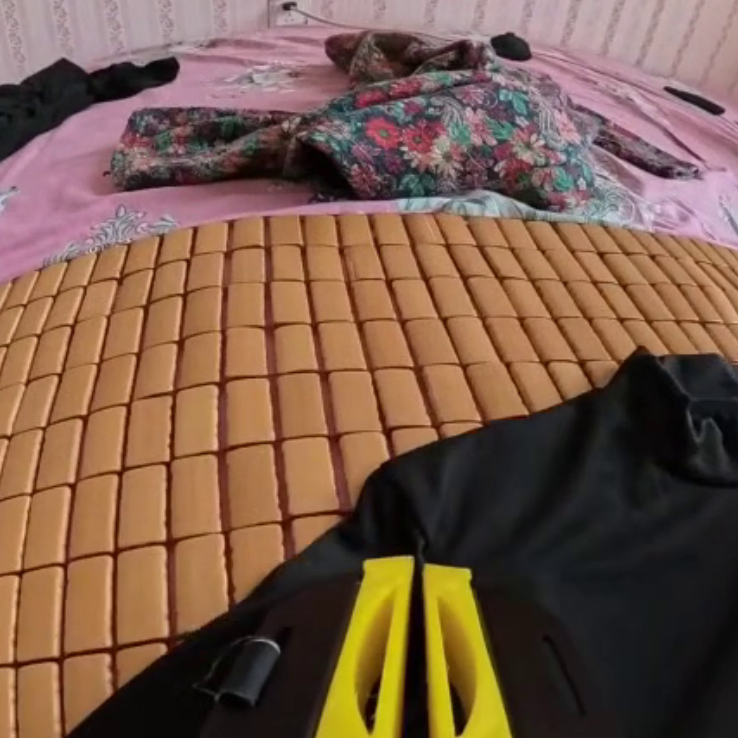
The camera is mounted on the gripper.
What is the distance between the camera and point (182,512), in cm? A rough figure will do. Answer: 18 centimeters
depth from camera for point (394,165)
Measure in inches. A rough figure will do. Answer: 14 inches
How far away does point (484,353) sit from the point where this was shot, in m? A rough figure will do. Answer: 0.25 meters
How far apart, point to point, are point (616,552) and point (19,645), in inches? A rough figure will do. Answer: 9 inches
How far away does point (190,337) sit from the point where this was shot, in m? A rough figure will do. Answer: 0.25 meters
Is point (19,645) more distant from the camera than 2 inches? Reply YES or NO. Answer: YES
